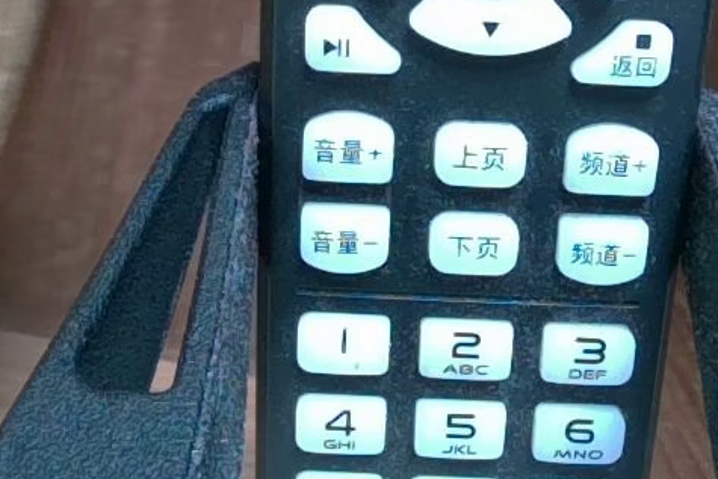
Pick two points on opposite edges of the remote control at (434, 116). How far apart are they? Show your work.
Physical size ≈ 4.9 cm
Endpoints: (261, 113), (694, 122)
Size in the image = √((694 − 261)² + (122 − 113)²) = 433 px
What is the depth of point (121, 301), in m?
0.091
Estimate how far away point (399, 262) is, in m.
0.115
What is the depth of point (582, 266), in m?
0.114
